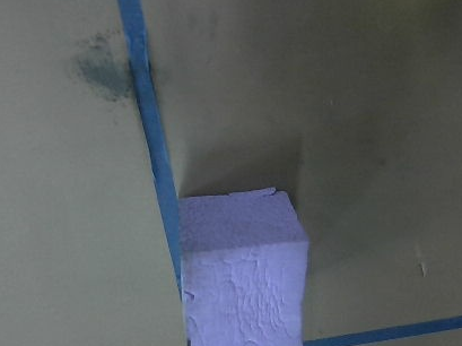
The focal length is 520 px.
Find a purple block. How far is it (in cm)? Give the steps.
Position in the image: (244, 240)
Edges: (182, 281), (305, 268)
Apparent size = sqrt((305 - 182)^2 + (281 - 268)^2) = 124 px
Physical size: about 5.5 cm
Distance from the camera = focal length * physical size / apparent size = 520 * 5.5 / 124 = 23.1 cm
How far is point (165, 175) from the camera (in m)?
0.271
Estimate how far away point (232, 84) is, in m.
0.253
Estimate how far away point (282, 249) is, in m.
0.228
